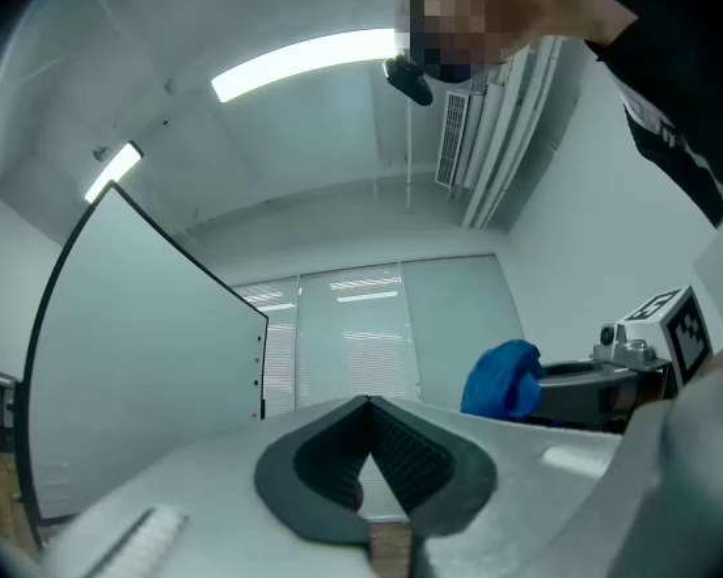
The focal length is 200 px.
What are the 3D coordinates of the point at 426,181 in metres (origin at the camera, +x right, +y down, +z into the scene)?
(0.798, -1.344, 2.233)

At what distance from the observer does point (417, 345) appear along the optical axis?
1.67 m

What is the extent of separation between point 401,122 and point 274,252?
6.317 feet

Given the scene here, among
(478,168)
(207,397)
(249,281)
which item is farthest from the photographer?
(249,281)

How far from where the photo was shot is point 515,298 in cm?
171.7

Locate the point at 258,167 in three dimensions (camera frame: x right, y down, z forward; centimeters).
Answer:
(-114.6, -136.5, 188.5)

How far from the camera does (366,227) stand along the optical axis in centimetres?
223.0

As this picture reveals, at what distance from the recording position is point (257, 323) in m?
1.19

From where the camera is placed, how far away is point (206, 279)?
0.74 m

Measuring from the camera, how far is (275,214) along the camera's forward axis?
98.05 inches

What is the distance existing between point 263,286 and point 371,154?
5.930 ft

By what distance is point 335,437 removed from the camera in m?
0.07

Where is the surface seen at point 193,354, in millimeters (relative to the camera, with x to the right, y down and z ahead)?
(-680, 258, 636)

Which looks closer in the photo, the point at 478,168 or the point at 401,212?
the point at 478,168

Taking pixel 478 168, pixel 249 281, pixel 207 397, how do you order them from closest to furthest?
pixel 207 397 < pixel 478 168 < pixel 249 281

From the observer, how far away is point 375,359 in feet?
5.39

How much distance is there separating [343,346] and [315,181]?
1848 mm

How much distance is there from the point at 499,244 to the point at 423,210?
3.226 feet

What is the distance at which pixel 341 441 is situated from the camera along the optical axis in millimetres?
76

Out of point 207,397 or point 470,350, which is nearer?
point 207,397

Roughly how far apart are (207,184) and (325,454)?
3014 mm

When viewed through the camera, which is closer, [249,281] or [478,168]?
[478,168]

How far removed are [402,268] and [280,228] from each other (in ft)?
5.22
